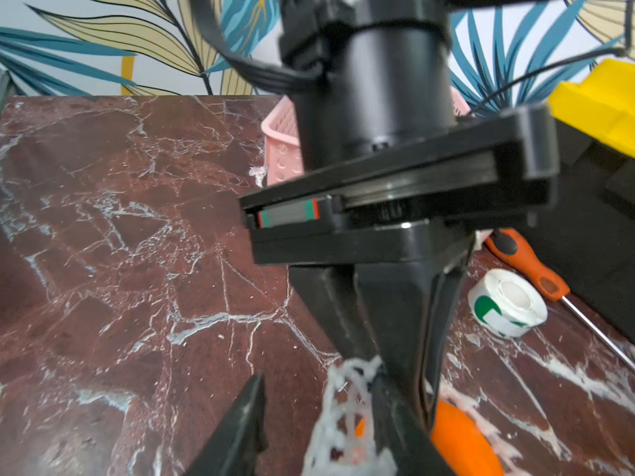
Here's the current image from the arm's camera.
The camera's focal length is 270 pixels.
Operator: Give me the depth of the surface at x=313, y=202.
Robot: 3.2 in
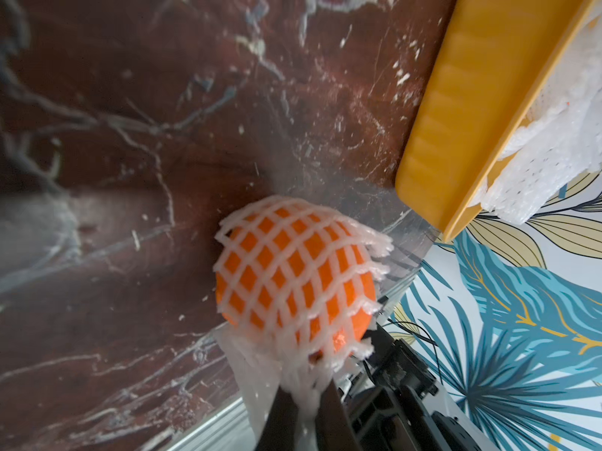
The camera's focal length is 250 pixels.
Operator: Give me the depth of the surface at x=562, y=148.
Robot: 6.6 in
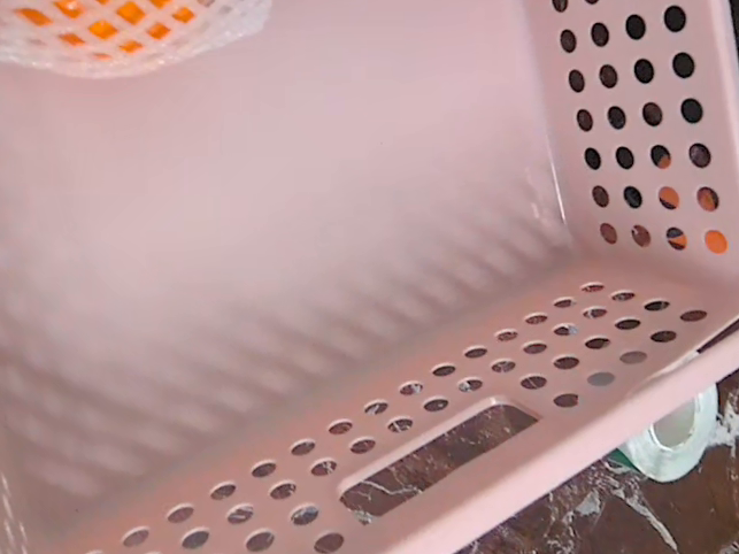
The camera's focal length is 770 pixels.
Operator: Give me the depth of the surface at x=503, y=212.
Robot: 12.5 in
